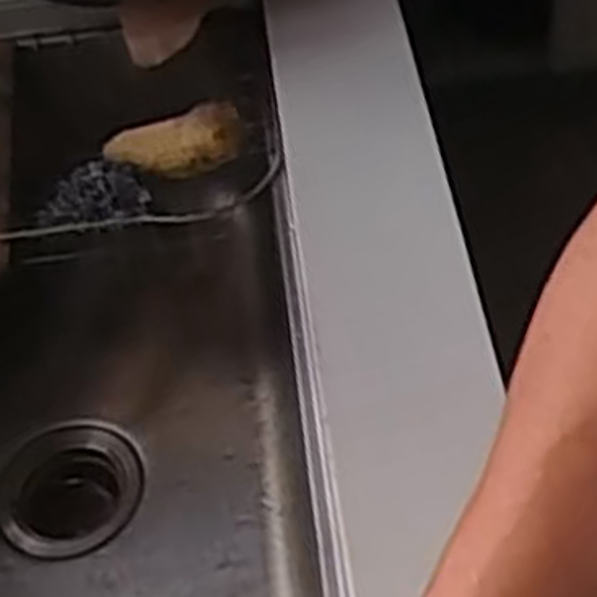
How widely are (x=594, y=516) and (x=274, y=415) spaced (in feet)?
1.814

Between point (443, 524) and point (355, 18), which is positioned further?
point (355, 18)

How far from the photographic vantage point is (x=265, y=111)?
0.859 meters

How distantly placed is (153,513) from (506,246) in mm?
897

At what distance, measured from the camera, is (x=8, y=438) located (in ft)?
3.080

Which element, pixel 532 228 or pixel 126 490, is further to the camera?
pixel 532 228

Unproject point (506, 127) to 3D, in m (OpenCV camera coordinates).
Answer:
(0.307, -0.252, 1.732)

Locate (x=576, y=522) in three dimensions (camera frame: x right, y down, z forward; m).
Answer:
(0.082, 0.065, 0.354)

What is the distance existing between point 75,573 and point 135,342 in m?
0.183

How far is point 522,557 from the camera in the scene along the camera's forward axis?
1.161ft

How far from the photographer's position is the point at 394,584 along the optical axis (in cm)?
61.2

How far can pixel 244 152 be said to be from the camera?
852mm

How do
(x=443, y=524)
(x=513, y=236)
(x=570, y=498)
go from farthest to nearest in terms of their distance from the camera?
1. (x=513, y=236)
2. (x=443, y=524)
3. (x=570, y=498)

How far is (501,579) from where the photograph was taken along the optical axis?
354 mm

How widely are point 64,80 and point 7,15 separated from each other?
0.072 metres

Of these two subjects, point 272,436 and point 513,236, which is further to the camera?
point 513,236

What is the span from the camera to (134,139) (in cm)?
92.0

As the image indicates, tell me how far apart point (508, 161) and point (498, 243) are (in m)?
0.140

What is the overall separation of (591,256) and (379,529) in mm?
295

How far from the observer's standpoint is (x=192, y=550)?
0.847m

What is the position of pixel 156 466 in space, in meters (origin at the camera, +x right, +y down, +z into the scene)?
(-0.103, 0.122, 0.891)

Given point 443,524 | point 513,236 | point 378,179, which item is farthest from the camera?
point 513,236

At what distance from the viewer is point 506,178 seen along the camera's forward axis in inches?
67.18
